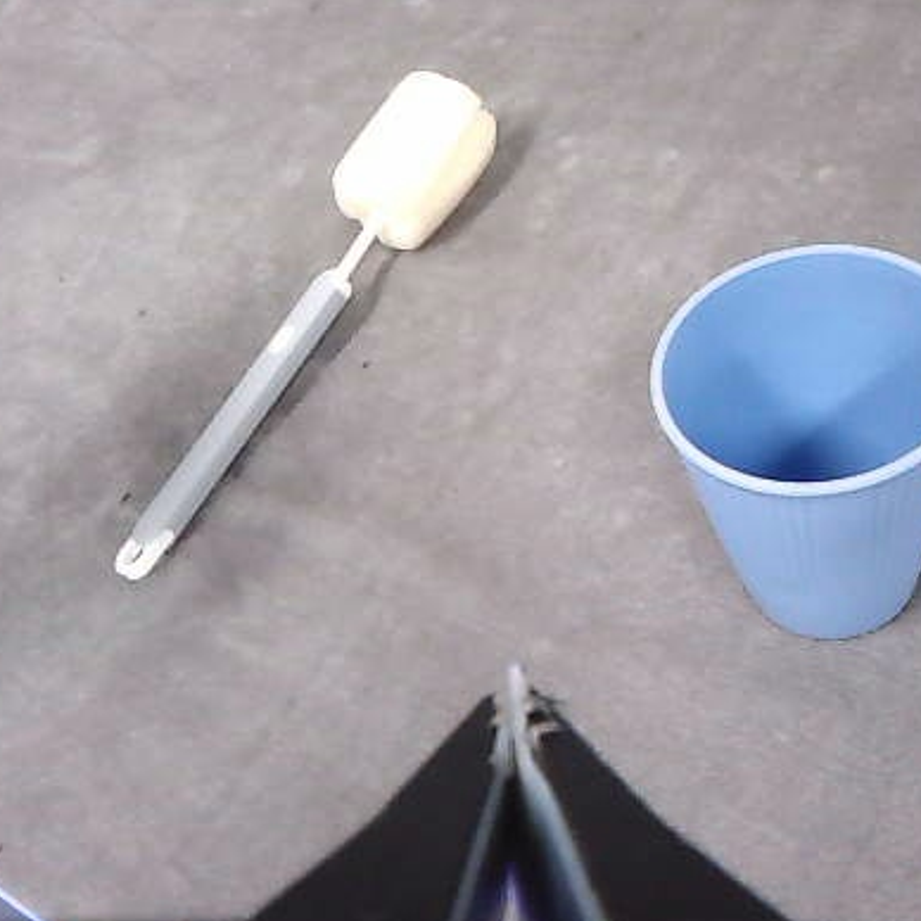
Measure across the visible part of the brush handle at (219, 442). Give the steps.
Physical span ≈ 17.0 cm
Edges: (123, 575), (342, 274)
Span in pixels = √((342 - 123)² + (575 - 274)²) = 372 px
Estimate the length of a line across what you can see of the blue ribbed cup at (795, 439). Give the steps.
Physical span ≈ 10.7 cm
Edges: (748, 590), (855, 248)
Span in pixels = √((855 - 748)² + (590 - 248)²) = 358 px
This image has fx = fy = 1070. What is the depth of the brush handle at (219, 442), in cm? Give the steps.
Distance = focal length × physical span / span in pixels = 1070 × 17.0 / 372 = 48.9 cm
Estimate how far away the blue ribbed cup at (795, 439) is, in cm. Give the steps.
Distance = focal length × physical span / span in pixels = 1070 × 10.7 / 358 = 32.0 cm
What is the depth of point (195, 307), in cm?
54.4
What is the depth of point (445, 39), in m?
0.613
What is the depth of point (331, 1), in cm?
67.3
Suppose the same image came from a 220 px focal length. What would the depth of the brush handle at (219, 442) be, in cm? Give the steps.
Distance = focal length × physical span / span in pixels = 220 × 17.0 / 372 = 10.1 cm
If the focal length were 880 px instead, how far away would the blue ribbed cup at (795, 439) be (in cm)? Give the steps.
Distance = focal length × physical span / span in pixels = 880 × 10.7 / 358 = 26.3 cm
